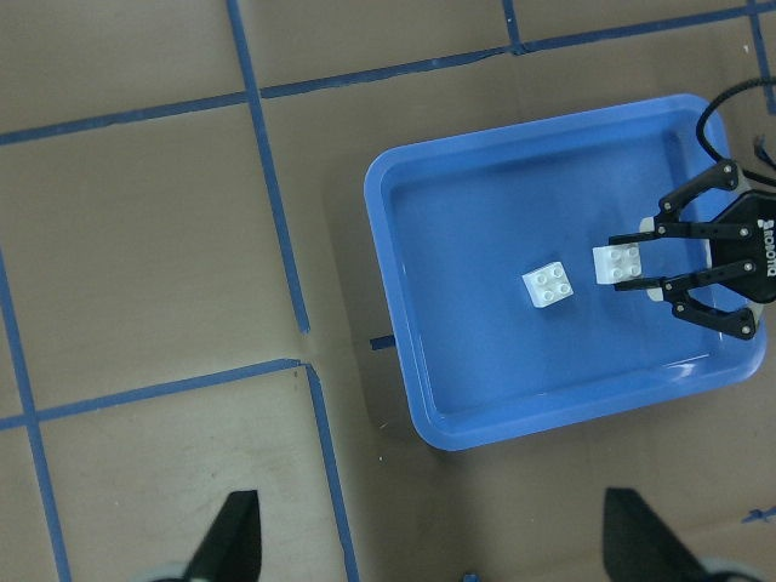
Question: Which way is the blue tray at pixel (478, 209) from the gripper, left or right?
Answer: right

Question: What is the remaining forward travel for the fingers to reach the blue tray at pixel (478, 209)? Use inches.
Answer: approx. 14.6 inches

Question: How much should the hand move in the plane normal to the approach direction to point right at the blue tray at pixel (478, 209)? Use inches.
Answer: right 2.6 inches, up 3.7 inches

